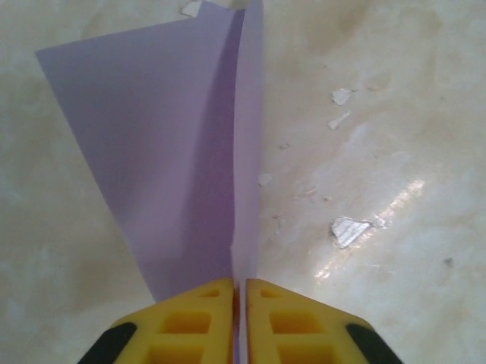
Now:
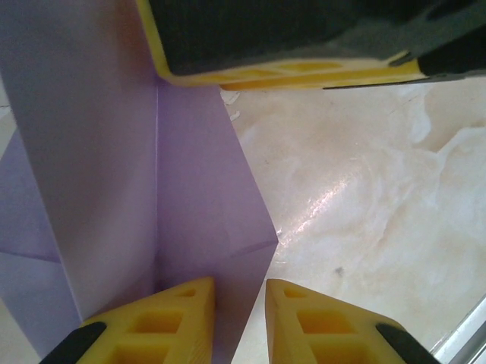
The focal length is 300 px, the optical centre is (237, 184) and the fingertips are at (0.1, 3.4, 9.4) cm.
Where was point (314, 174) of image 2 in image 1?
[424, 167]
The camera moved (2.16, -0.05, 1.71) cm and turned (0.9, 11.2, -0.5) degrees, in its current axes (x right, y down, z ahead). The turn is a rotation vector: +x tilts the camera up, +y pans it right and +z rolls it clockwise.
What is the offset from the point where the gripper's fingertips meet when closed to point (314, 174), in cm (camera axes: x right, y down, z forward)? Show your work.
Same point in image 1: (424, 167)
Lens distortion: small
With the camera's turn undone = (424, 167) rotated by (-0.9, -11.2, 0.5) degrees = (351, 174)
Parallax in x = 351 - 314 = 37 px
Pixels from centre = 351 - 237 = 114 px
Depth = (focal length * move right - pixels from centre * move ahead) / parallax = (300 * 2.16 - 114 * 1.71) / 37 = (648 - 194.94) / 37 = 453.06 / 37 = 12.2 cm
Right of the camera = (x - centre x) * depth / focal length = (314 - 237) * 12.2 / 300 = 3.1 cm
Down from the camera = (y - centre y) * depth / focal length = (174 - 184) * 12.2 / 300 = -0.4 cm
From the fingertips = (right, down, depth) - fingertips = (3.1, -0.4, 12.2) - (0.1, 3.4, 9.4) = (3.0, -3.8, 2.8) cm
If I closed now, would that point be between the fingertips? no
